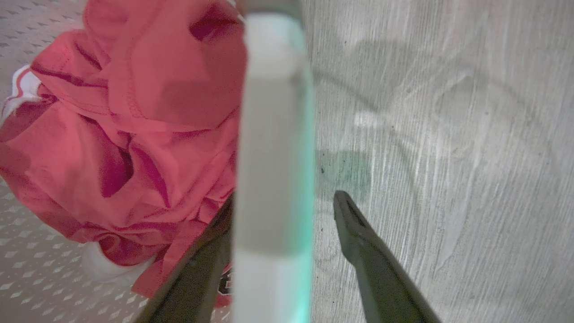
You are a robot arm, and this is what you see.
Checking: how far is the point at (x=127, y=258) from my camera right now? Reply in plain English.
Around 189 mm.

